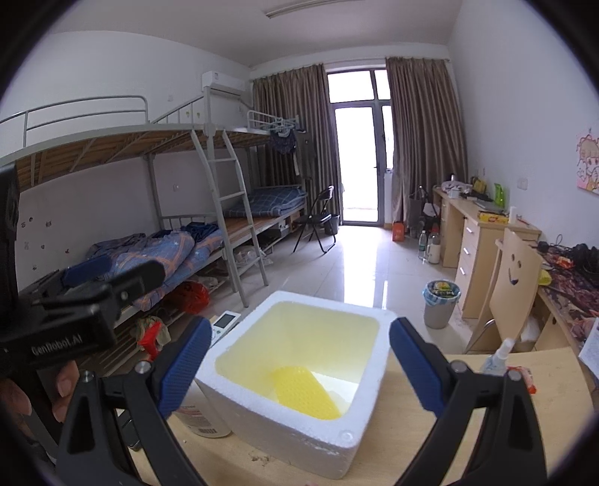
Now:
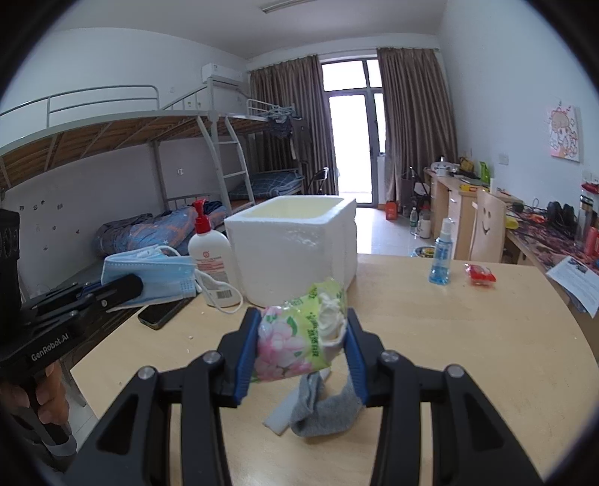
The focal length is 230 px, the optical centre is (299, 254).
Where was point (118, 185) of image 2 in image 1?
[109, 202]
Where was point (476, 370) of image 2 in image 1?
out of view
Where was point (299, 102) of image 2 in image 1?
[303, 114]
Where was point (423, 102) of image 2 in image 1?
[433, 116]
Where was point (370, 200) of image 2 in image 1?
[375, 219]
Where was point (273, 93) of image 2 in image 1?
[277, 103]
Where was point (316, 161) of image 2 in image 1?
[320, 177]
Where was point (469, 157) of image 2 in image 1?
[482, 176]
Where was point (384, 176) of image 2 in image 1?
[391, 194]
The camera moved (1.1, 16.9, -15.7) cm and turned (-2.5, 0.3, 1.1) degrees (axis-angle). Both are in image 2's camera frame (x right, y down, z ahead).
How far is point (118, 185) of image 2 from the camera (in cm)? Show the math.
Match in image 1: (109, 202)
Lens distortion: too large to triangulate
Depth by eye ≈ 173.5 cm
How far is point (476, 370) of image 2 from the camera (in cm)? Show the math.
Match in image 1: out of view, so can't triangulate
Depth by eye ≈ 20.7 cm
